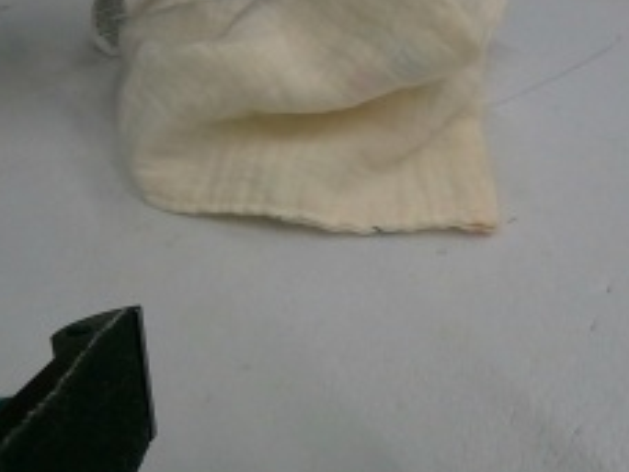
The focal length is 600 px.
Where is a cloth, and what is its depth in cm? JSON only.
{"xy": [326, 109], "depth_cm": 20.6}
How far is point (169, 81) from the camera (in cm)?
20.7
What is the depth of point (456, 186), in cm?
23.1
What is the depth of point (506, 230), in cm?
21.6
